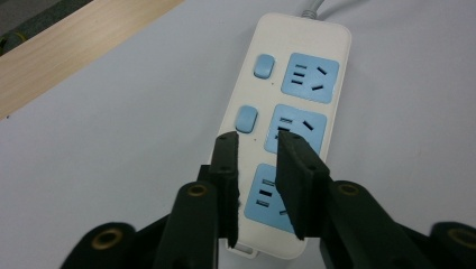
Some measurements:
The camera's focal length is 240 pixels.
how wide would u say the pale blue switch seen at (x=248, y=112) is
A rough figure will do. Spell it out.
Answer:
twelve millimetres
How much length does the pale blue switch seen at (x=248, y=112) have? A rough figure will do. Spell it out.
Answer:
eighteen millimetres
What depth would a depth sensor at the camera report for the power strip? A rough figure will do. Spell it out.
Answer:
one hundred sixty-seven millimetres
